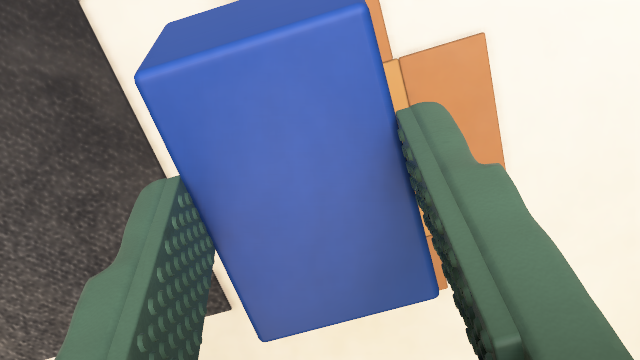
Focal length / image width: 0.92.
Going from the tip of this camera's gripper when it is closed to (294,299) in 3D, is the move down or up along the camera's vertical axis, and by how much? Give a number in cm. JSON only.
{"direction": "down", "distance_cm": 3.5}

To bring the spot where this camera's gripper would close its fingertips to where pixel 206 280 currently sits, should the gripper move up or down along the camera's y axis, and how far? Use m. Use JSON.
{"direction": "down", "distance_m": 0.026}

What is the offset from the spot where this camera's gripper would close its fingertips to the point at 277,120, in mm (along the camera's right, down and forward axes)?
(-4, -8, -21)

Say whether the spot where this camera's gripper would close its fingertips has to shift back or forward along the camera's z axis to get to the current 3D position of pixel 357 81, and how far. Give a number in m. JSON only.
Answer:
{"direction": "back", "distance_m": 0.024}

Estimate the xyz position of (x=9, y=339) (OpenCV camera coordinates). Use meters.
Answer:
(-0.244, 0.125, 0.463)

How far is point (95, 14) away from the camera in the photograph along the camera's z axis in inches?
13.60

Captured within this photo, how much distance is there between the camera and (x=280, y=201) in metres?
0.14

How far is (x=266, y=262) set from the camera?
0.473 feet

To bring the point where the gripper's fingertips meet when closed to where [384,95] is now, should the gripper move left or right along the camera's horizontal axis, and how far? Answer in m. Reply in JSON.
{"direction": "right", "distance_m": 0.019}

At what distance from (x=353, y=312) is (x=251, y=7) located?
3.17 inches

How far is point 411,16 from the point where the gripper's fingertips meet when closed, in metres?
0.24

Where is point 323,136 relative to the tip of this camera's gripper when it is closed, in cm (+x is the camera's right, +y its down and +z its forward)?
(0.6, -0.5, -1.8)

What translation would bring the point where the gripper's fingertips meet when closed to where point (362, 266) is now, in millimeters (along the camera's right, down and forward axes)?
(16, 26, 0)

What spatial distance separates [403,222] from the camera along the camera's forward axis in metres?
0.14

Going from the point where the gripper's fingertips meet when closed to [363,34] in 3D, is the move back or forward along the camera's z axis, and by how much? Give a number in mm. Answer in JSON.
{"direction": "back", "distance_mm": 29}

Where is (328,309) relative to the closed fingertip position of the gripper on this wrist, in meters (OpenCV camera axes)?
(0.007, 0.038, 0.007)

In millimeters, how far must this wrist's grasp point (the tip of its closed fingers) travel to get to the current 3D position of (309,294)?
34

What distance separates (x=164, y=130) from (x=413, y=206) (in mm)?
59

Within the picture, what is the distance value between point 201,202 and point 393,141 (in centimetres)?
4.6

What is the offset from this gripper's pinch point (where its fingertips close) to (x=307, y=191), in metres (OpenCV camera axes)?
(0.002, 0.007, -0.012)
